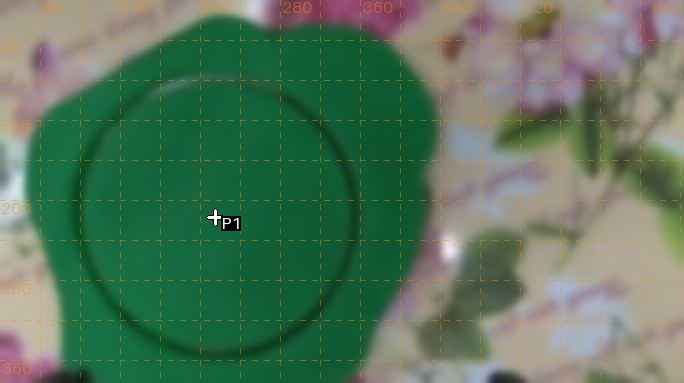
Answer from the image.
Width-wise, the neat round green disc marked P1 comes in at 65 millimeters.
